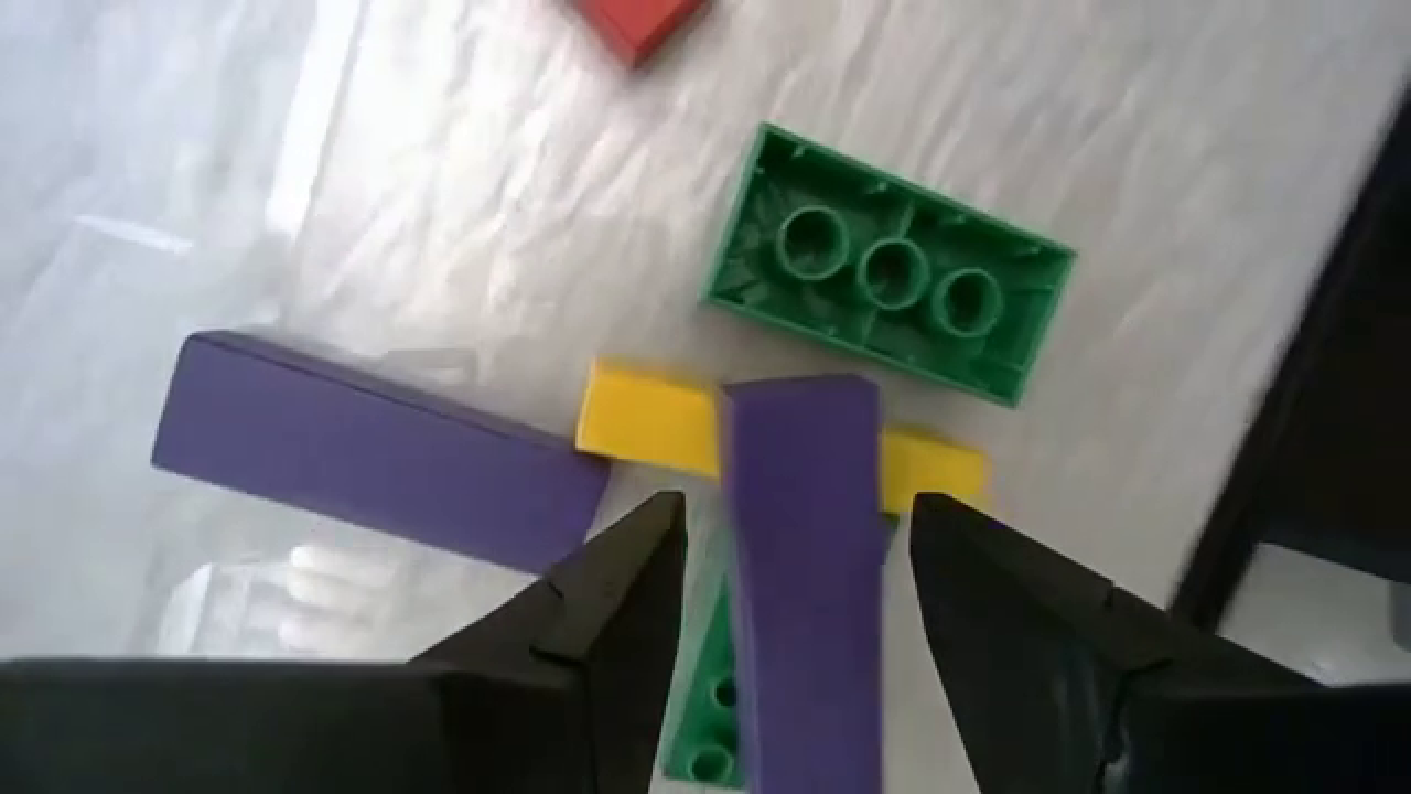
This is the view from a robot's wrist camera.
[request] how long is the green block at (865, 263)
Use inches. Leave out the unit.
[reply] 2.5
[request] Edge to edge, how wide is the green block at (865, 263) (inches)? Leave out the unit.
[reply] 1.2
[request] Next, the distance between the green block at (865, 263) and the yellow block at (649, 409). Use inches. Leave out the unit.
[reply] 1.8
